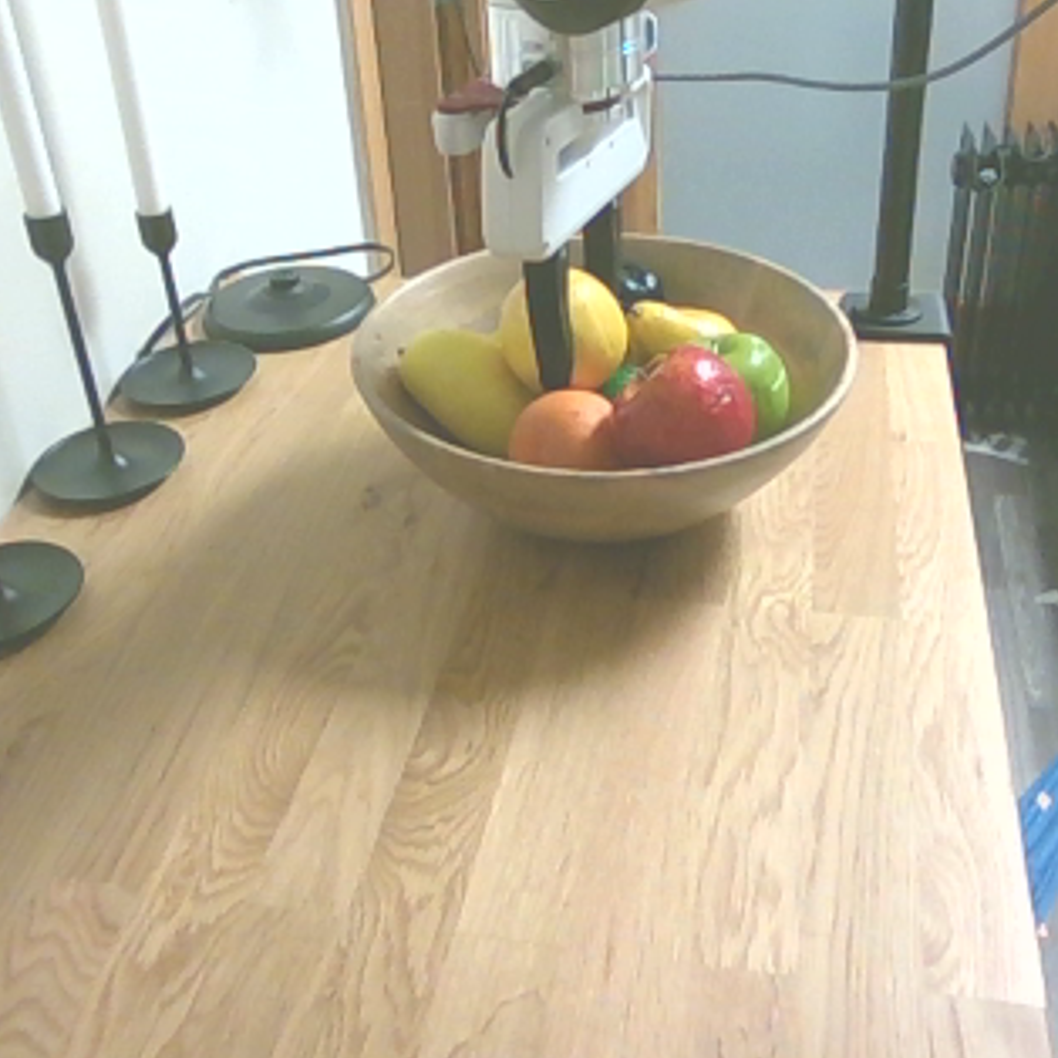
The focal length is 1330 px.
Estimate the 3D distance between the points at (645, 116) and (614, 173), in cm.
6.4
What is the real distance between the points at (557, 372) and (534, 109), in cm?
16.4
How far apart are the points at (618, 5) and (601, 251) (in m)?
0.269
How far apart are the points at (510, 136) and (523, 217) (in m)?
0.043
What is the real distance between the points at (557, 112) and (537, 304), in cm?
11.6
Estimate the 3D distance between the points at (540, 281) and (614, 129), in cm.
11.1
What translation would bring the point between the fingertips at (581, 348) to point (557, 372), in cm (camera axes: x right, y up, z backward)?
-1.7, -1.6, 4.3
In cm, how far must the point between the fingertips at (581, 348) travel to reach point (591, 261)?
6.0
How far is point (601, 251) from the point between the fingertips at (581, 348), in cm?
6.5
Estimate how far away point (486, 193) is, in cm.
70.8
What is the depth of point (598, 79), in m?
0.727
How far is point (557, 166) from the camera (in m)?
0.724
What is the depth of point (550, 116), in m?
0.702
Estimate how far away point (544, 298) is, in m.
0.768
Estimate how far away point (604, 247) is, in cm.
84.8
